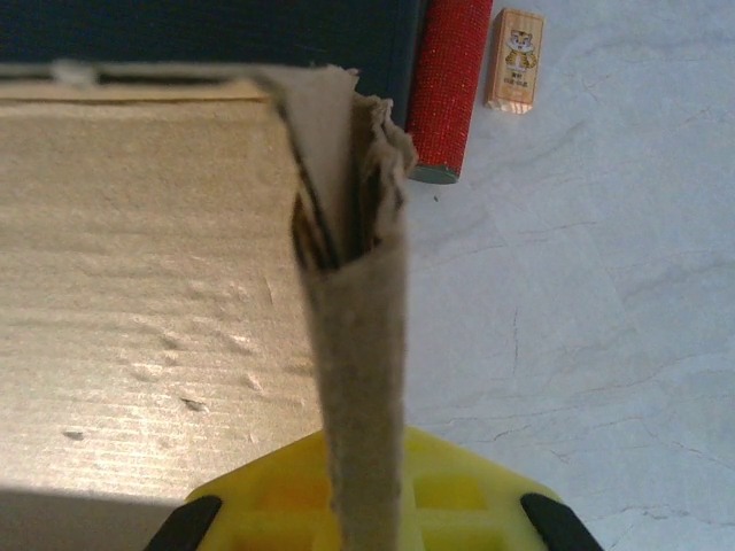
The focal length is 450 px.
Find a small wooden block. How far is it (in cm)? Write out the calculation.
Position in the image: (517, 29)
Endpoints: (491, 58), (539, 63)
Apparent span = √((539 − 491)² + (63 − 58)²) = 48 px
Physical span ≈ 3.2 cm
Depth = focal length × physical span ÷ apparent span = 450 × 3.2 ÷ 48 = 30.0 cm
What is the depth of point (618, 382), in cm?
32.0
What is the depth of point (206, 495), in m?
0.065
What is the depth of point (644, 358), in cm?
32.3
